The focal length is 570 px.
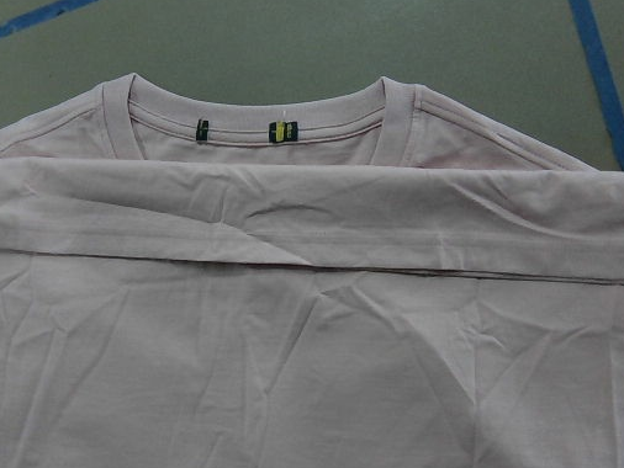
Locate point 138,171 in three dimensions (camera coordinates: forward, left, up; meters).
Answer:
(0.349, 0.107, 0.038)

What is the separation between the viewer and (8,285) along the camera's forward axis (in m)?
0.358

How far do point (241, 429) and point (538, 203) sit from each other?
20.9 centimetres

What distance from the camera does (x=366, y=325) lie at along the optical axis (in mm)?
322

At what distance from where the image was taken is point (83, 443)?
1.119 feet

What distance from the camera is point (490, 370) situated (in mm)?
309

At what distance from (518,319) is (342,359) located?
0.098 metres

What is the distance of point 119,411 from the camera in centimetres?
33.9

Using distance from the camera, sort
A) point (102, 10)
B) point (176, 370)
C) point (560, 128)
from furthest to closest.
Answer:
1. point (102, 10)
2. point (176, 370)
3. point (560, 128)

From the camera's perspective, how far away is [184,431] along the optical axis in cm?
33.2

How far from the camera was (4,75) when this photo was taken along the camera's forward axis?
0.370m

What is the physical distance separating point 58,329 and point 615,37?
36.3 cm

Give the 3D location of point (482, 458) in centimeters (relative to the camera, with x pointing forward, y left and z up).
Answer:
(30.5, -9.1, -12.1)

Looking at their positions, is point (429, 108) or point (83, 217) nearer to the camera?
point (429, 108)

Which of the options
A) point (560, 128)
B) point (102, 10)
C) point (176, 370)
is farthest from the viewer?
point (102, 10)

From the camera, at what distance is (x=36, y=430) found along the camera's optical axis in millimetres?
346

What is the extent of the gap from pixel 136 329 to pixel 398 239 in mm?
166

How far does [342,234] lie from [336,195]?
23 mm

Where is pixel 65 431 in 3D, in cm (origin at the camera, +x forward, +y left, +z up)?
(34.3, 15.3, -12.3)

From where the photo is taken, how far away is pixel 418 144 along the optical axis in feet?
1.073

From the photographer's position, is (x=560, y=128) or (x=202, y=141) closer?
(x=560, y=128)

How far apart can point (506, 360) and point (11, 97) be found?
0.344 meters

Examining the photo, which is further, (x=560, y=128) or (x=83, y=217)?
(x=83, y=217)
